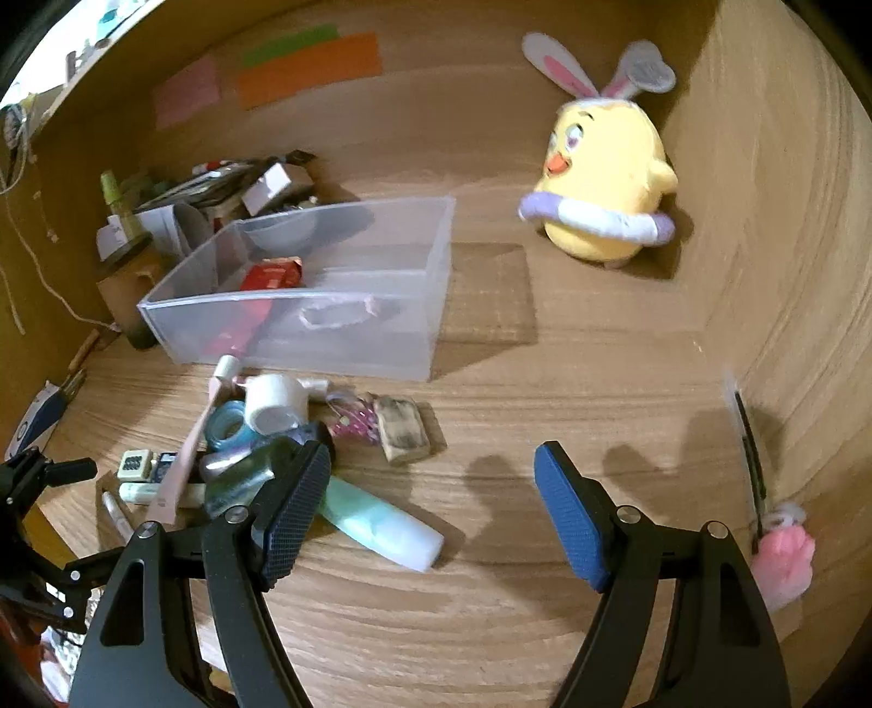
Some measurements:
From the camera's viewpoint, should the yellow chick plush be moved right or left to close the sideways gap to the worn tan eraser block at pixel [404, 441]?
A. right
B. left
B
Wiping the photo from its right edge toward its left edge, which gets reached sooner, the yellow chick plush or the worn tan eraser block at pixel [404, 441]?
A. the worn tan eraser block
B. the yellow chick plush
B
